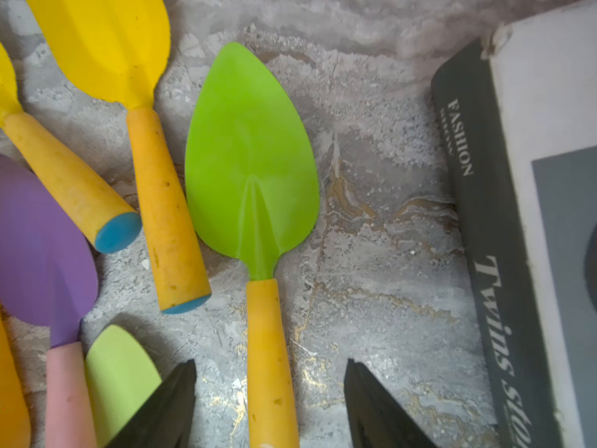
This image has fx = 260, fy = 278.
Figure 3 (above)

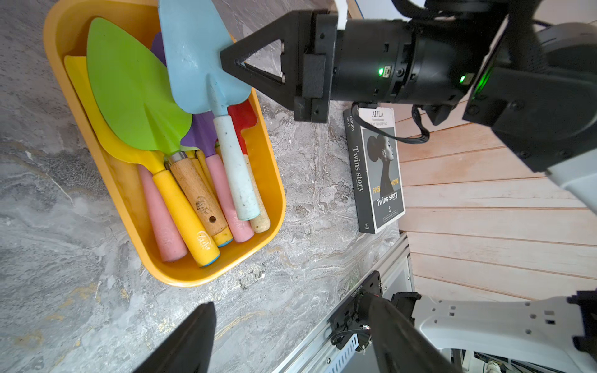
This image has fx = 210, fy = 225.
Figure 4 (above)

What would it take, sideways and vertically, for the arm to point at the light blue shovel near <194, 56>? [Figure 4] Left by 7.9 cm / up by 10.3 cm
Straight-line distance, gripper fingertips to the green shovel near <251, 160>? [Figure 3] 9.5 cm
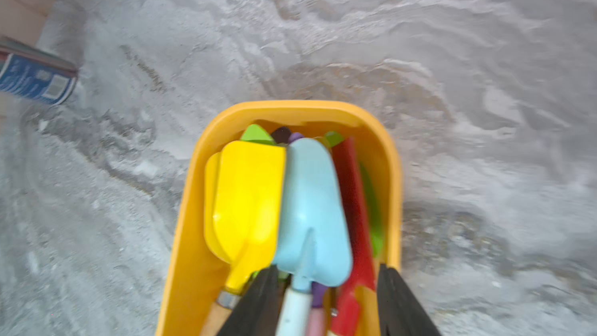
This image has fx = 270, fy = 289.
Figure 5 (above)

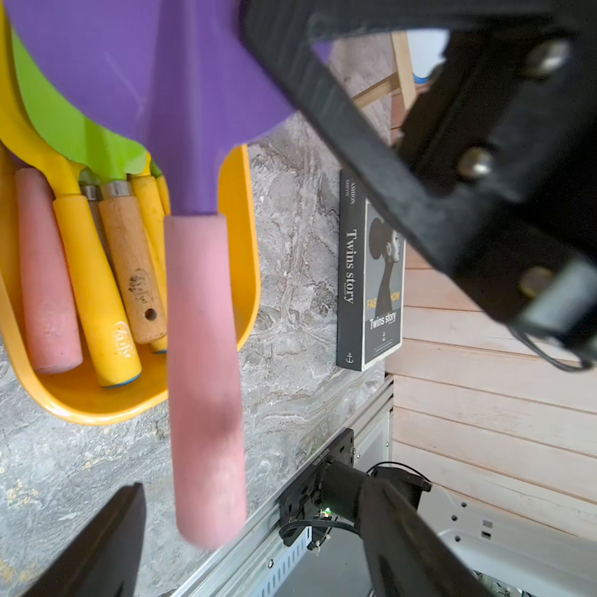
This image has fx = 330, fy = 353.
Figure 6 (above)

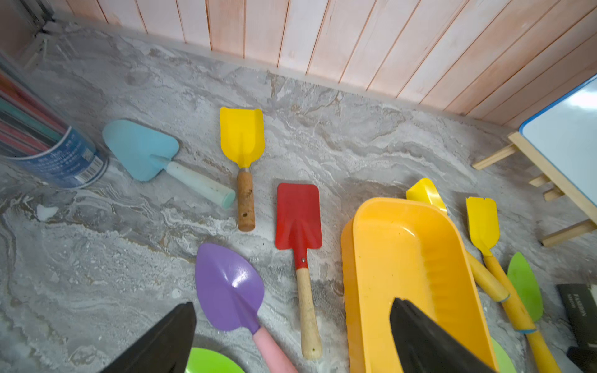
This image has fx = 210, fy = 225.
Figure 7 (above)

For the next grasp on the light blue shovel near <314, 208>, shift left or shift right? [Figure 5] Left
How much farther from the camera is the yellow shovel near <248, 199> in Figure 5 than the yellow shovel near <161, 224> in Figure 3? 7.2 cm
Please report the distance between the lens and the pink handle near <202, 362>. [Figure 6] 8.6 cm
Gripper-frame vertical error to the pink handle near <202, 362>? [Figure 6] Up by 3.7 cm
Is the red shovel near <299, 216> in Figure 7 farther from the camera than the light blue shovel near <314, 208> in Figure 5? Yes
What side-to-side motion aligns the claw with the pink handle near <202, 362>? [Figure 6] Left by 1.3 cm
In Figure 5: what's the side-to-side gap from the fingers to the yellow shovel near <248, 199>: Left by 6.3 cm
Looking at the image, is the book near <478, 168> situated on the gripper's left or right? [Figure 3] Right
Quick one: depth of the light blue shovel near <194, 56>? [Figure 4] 16.9 cm
